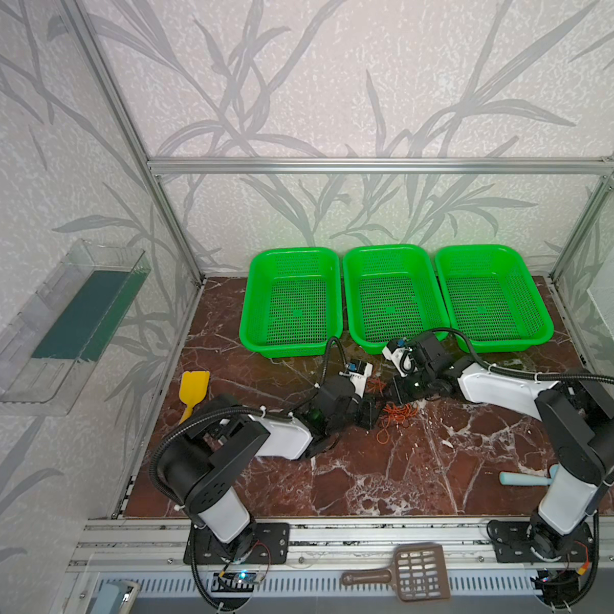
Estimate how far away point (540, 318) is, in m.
1.026
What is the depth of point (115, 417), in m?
0.875
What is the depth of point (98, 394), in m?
0.822
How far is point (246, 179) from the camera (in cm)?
101.2
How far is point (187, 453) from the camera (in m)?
0.478
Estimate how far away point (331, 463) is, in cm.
85.8
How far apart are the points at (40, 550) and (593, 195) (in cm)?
147.6
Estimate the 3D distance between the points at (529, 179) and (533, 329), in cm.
41.2
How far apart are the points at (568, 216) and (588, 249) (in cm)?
11.8
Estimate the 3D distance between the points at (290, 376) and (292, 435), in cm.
39.4
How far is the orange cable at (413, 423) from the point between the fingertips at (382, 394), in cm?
10.3
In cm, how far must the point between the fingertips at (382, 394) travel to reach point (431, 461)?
18.6
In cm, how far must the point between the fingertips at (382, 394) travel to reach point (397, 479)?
18.9
